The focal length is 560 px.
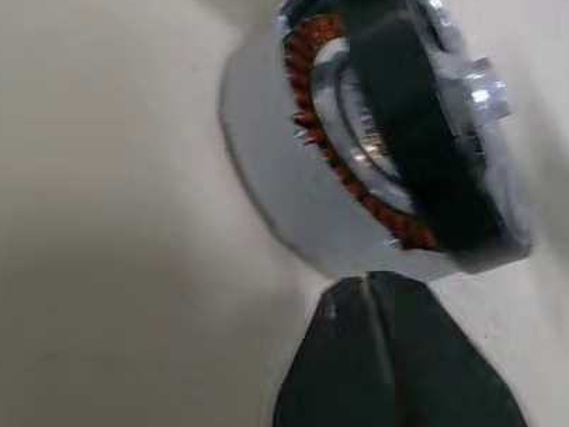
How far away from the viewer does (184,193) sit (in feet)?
0.406

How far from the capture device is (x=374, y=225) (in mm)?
127

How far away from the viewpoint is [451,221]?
0.375 feet

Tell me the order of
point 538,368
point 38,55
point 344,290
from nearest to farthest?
point 344,290, point 38,55, point 538,368

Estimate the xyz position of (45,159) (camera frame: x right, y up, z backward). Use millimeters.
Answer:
(-45, 10, -107)

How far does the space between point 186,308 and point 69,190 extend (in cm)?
3.2

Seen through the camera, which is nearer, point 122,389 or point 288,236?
point 122,389

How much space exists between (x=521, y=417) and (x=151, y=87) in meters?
0.102

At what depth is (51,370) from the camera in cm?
9.3

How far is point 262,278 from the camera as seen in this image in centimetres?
12.7

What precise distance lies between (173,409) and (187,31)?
0.093 m

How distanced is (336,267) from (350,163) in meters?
0.029

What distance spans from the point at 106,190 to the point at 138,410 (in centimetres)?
4.3

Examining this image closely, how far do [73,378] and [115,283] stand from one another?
1.9cm

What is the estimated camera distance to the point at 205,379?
0.108 meters

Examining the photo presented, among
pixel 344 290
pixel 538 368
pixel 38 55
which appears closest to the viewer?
pixel 344 290

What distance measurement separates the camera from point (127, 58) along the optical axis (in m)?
0.128

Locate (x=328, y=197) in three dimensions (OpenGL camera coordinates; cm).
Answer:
(1.0, 0.4, -12.9)

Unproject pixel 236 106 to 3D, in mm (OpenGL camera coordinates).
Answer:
(-12, 27, -139)

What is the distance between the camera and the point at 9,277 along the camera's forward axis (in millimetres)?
95

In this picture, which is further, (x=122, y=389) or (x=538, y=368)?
(x=538, y=368)

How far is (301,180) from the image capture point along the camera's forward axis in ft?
0.427

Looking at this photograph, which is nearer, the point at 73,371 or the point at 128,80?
the point at 73,371
